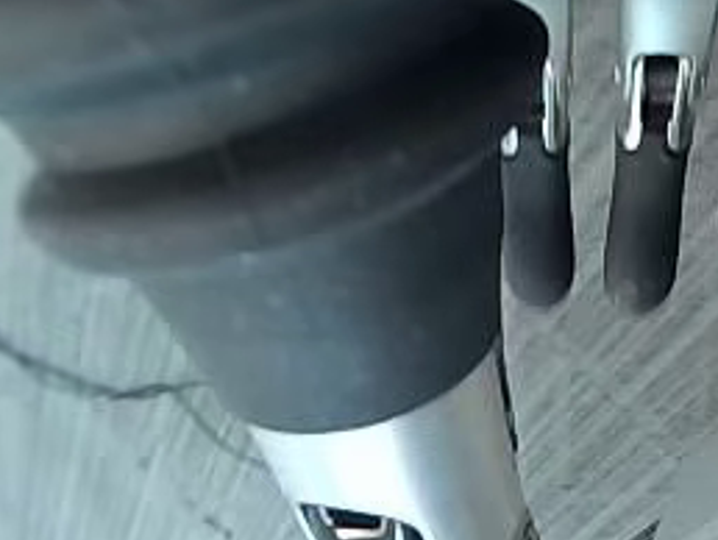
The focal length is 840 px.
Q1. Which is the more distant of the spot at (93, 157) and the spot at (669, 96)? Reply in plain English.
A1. The spot at (669, 96) is deeper.

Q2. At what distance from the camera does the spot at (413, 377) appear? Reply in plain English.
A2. Looks like 6.8 cm.

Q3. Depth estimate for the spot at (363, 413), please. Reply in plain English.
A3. The spot at (363, 413) sits about 7.0 cm away.

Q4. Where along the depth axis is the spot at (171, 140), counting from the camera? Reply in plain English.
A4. About 5.4 cm from the camera.

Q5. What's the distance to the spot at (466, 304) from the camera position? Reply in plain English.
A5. 6.6 cm or so.

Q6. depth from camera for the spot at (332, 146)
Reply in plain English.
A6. It's 5.3 cm away.

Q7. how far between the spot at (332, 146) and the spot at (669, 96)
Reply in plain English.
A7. Estimated: 13.5 cm.

